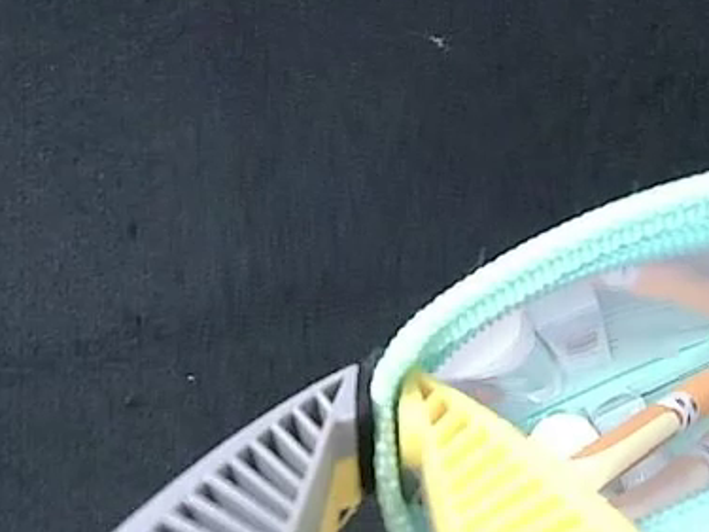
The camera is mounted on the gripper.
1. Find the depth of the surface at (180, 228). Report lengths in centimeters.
Around 32.8 cm
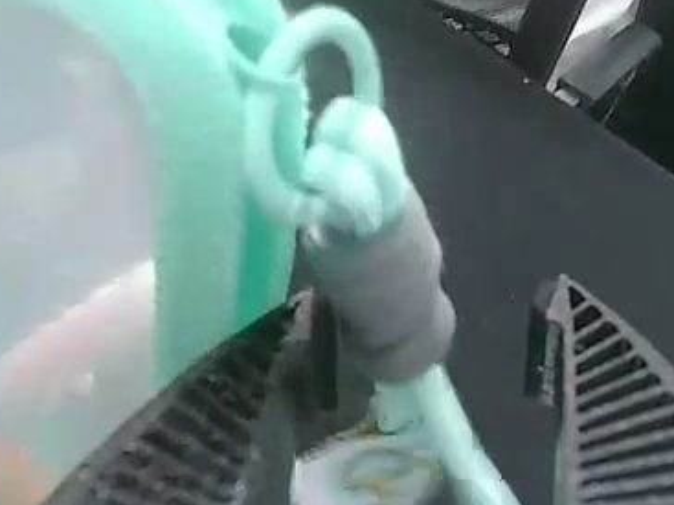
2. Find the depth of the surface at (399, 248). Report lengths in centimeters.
Around 11.8 cm
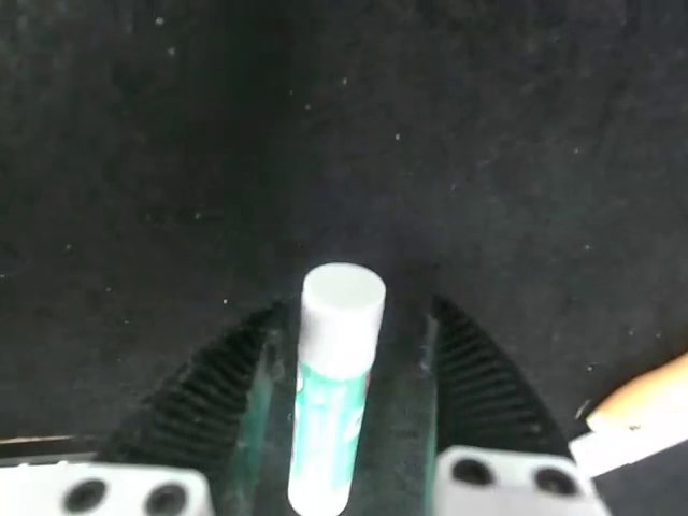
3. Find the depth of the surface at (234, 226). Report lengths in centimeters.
Around 12.4 cm
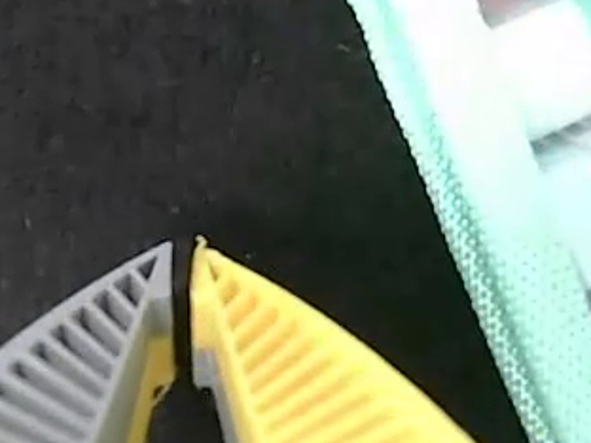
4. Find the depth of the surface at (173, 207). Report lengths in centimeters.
Around 14.5 cm
